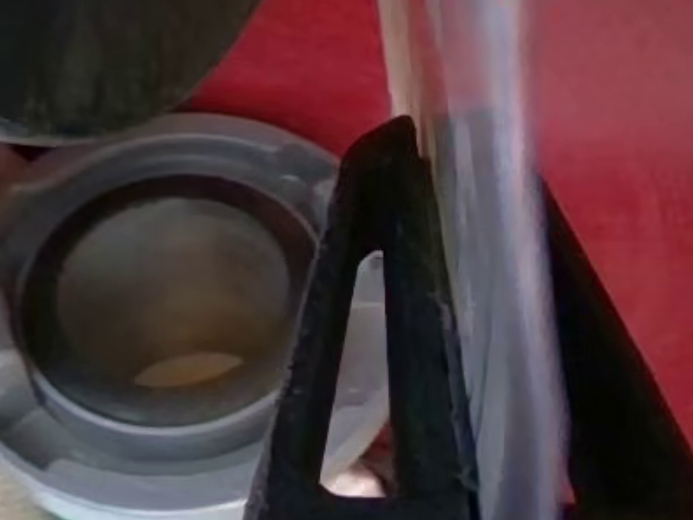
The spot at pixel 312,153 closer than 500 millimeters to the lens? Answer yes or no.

yes

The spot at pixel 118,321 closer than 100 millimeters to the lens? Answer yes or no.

no

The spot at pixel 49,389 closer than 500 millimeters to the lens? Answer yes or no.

yes

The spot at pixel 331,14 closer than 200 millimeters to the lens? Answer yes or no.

no

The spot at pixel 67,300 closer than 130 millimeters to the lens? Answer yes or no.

no

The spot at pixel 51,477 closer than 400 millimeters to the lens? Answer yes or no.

yes

